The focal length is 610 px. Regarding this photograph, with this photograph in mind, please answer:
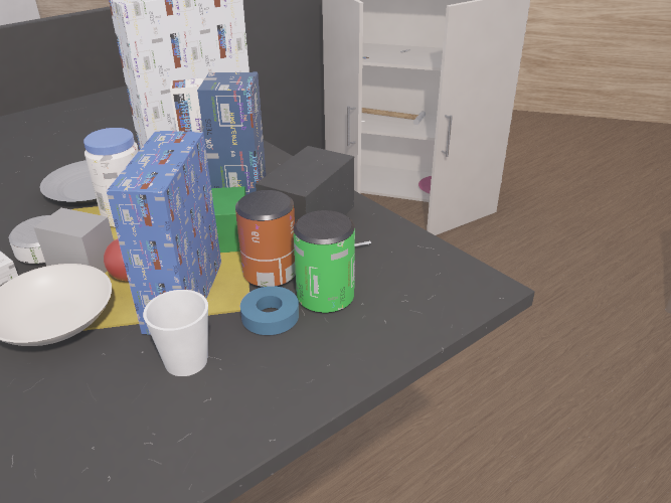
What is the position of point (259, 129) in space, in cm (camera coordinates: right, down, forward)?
(-11.3, -18.0, 90.3)

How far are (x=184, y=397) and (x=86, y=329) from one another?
18.1cm

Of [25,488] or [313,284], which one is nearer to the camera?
[25,488]

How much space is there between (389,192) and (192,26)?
1993 mm

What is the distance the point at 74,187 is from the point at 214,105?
36.2 cm

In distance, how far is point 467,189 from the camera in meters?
2.604

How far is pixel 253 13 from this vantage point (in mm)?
2565

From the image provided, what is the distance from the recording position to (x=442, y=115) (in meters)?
2.318

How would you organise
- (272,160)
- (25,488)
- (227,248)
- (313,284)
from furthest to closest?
(272,160) > (227,248) > (313,284) > (25,488)

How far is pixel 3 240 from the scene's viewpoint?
0.912m

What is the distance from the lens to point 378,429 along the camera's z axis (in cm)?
178.6

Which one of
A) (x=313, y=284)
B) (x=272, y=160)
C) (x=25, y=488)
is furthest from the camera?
(x=272, y=160)

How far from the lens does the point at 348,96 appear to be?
2453 millimetres

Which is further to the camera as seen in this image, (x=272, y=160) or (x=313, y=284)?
(x=272, y=160)

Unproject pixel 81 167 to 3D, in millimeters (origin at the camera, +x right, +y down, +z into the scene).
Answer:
(-454, -151, 1084)

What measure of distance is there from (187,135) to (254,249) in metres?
0.162

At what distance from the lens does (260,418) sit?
62.9 cm

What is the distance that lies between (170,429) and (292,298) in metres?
0.218

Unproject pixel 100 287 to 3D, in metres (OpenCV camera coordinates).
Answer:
(-0.302, 0.046, 0.776)

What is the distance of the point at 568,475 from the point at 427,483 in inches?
14.93

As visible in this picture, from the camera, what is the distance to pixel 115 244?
2.607 ft

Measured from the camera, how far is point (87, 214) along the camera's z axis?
32.52 inches
